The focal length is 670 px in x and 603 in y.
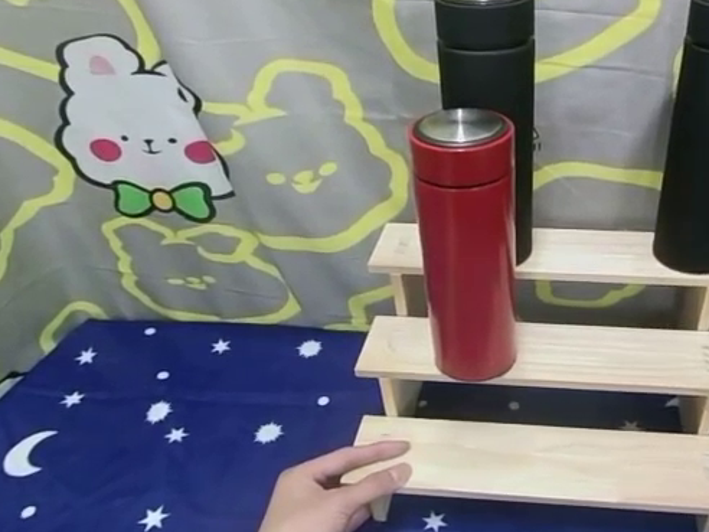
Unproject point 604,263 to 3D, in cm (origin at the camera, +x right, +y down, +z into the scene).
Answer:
(19.8, -0.1, 50.8)

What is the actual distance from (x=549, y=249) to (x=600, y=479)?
199 mm

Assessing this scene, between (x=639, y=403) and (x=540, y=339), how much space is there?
0.132 meters

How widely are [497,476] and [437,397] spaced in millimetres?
151

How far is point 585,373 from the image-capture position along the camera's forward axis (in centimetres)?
48.5

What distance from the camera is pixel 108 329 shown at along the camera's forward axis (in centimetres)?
77.5

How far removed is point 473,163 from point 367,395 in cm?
33.9

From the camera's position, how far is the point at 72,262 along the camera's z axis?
0.753 m

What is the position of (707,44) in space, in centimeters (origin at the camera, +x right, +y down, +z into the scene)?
(22.2, -15.7, 38.4)

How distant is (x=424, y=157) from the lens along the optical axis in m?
0.397

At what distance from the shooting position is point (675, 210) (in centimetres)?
47.0

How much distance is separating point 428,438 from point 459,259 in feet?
0.594

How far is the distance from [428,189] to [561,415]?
31.2 cm

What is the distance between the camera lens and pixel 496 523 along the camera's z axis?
51.5 centimetres

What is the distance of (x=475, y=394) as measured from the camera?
628mm

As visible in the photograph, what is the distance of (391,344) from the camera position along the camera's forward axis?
549 millimetres

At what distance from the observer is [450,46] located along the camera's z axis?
0.429 meters

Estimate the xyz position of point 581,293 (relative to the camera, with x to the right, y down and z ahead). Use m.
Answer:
(0.215, 0.031, 0.617)
